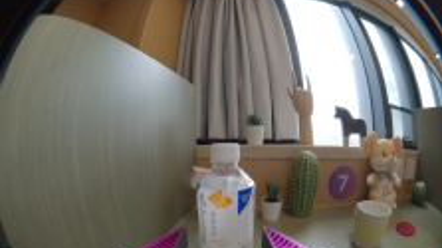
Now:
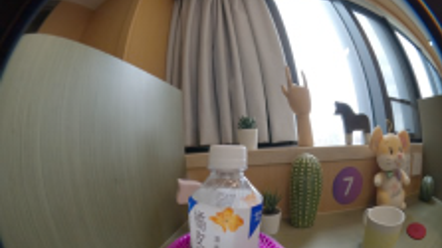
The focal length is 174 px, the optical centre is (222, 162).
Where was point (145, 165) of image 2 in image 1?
[165, 152]
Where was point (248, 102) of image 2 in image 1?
[255, 100]
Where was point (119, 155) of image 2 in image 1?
[145, 141]
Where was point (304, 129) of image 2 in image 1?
[305, 130]
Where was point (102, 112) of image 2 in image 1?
[133, 101]
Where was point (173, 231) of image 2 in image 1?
[185, 212]
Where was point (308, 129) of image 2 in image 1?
[309, 130]
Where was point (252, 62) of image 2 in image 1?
[261, 63]
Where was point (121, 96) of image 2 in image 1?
[149, 88]
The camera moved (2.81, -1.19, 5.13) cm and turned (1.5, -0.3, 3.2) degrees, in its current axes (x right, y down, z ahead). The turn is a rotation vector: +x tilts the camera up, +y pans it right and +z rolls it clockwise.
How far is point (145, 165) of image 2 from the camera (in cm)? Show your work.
Same point in image 1: (165, 152)
Lens distortion: too large to triangulate
Estimated depth ≈ 33.4 cm
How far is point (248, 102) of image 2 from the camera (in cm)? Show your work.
Same point in image 1: (255, 100)
Lens distortion: small
Without the rotation = (255, 100) rotated by (-1.5, 0.3, -3.2) degrees = (252, 103)
Disparity in x = 252 - 248 = 4 px, too small to triangulate
Estimated depth ≈ 73.1 cm
